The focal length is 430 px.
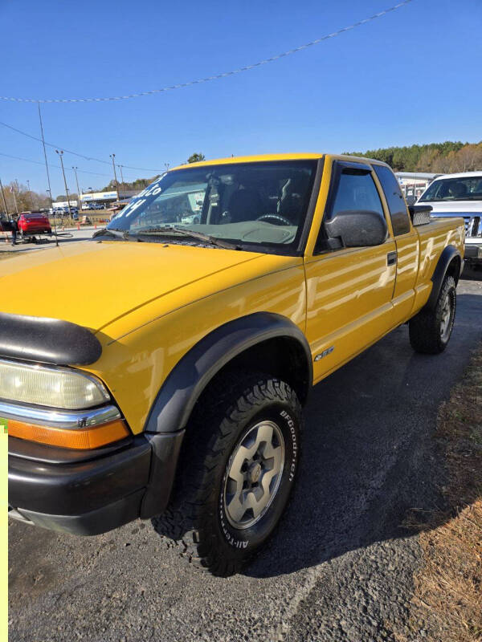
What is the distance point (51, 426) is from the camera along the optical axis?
145 cm

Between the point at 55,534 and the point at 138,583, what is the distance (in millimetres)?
648

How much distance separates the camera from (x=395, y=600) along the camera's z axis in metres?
1.84

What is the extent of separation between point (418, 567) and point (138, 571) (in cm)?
131

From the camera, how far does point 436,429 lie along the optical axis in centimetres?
315

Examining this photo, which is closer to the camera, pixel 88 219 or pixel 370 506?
pixel 370 506

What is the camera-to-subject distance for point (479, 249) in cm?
765

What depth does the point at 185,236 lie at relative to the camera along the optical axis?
2533mm

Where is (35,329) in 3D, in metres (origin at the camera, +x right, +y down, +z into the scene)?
(-0.69, 0.03, 1.45)

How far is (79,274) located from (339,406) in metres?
2.42

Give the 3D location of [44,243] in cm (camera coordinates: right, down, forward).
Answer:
(-991, -391, 2175)

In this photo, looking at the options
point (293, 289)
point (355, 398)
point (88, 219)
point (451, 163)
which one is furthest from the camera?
point (451, 163)

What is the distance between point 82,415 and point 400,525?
5.74ft

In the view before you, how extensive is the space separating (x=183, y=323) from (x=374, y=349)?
3.73 m

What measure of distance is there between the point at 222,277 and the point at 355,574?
148cm

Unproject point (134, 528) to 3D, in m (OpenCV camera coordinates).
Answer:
(-0.58, 1.13, 2.35)

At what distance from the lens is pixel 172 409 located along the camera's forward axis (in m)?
1.55

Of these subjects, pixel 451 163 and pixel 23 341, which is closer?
pixel 23 341

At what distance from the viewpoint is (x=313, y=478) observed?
266 centimetres

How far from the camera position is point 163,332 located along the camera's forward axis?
156 centimetres

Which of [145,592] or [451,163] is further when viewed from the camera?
[451,163]

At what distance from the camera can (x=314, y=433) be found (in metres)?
3.16

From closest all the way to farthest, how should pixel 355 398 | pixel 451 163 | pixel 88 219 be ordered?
pixel 355 398 → pixel 88 219 → pixel 451 163
